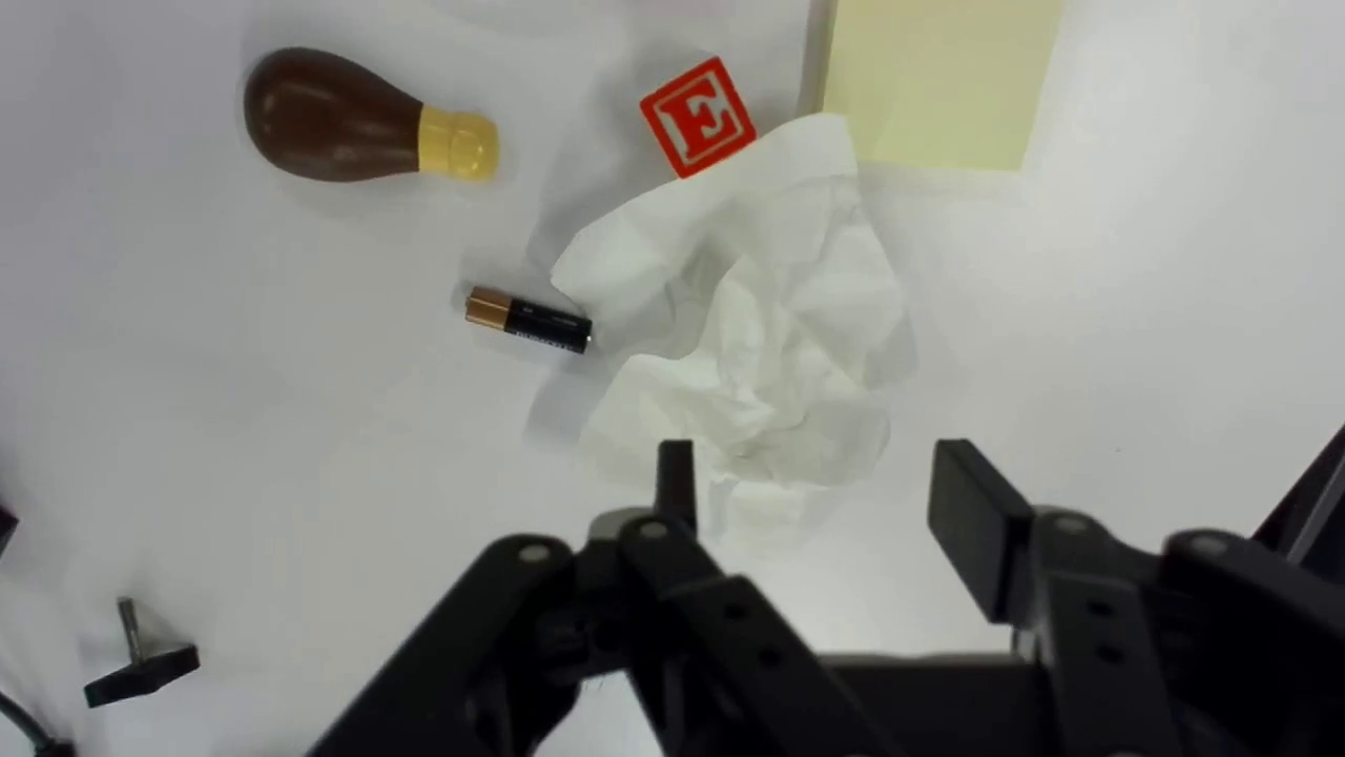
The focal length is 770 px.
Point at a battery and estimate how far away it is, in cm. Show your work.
Position in the image: (531, 318)
Endpoints: (466, 301), (591, 337)
Size in pixels = √((591 − 466)² + (337 − 301)²) = 130 px
Actual size ≈ 4.9 cm
Depth = focal length × actual size / size in pixels = 770 × 4.9 / 130 = 29.0 cm
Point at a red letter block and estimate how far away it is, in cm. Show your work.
Position in the image: (699, 119)
Endpoints: (676, 77), (721, 161)
Size in pixels = √((721 − 676)² + (161 − 77)²) = 95 px
Actual size ≈ 2.9 cm
Depth = focal length × actual size / size in pixels = 770 × 2.9 / 95 = 23.5 cm
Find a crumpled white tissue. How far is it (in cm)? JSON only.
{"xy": [778, 346], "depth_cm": 30.7}
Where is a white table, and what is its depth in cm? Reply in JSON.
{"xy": [346, 464], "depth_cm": 33.2}
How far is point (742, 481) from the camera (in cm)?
33.1
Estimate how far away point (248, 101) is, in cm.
25.9
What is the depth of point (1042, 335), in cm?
31.9
